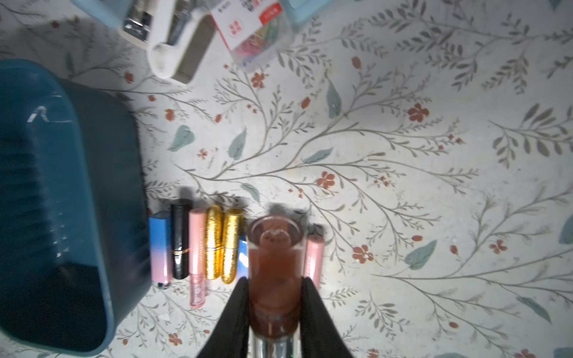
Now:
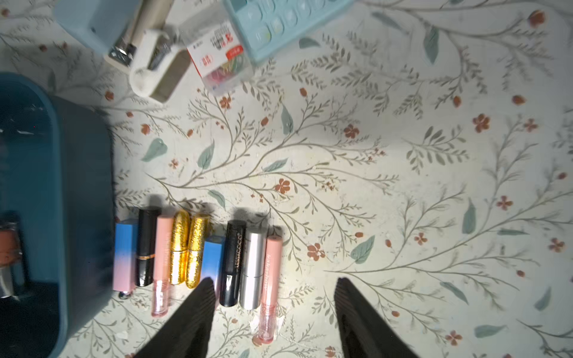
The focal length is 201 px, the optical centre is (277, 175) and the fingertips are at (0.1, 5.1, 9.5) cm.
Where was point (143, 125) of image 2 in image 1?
[168, 110]
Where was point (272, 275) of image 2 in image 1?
[312, 275]
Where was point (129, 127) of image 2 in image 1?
[152, 112]
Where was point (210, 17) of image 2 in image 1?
out of view
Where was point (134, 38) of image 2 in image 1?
[149, 4]
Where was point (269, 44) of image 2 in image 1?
out of view
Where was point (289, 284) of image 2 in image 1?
[330, 285]
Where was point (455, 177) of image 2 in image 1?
[562, 172]
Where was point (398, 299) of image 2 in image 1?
[459, 310]
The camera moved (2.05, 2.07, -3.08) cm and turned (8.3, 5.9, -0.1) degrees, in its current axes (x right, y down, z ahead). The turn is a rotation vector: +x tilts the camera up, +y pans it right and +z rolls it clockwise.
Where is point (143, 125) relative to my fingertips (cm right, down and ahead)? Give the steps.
Match in image 1: (168, 110)
Lens distortion: small
With the camera's turn undone = (168, 110) rotated by (-8.3, -5.9, 0.1) degrees = (144, 138)
Shift in y = 138 - 125 = 13 px
Pixels from centre = 138 - 175 = -37 px
Depth = (focal length * move down - pixels from centre * move ahead) / shift = (201 * 2.07 - (-37) * (-3.08)) / 13 = (416.07 - 113.96) / 13 = 302.11 / 13 = 23.2 cm
Right of the camera ≈ -15.4 cm
Down from the camera ≈ -5.4 cm
Offset = (right, down, depth) - fingertips = (-15.4, -5.4, 23.2) - (0.1, 5.1, 9.5) = (-15.5, -10.5, 13.7) cm
Would closing now pinch that exact spot? no
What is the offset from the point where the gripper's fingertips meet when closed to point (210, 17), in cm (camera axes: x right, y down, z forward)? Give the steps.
Match in image 1: out of view, so can't triangulate
Depth ≈ 19.8 cm
Right of the camera ≈ -6.6 cm
Down from the camera ≈ -14.5 cm
Offset = (right, down, depth) - fingertips = (-6.6, -14.5, 19.8) - (0.1, 5.1, 9.5) = (-6.7, -19.6, 10.3) cm
Would closing now pinch that exact spot? no
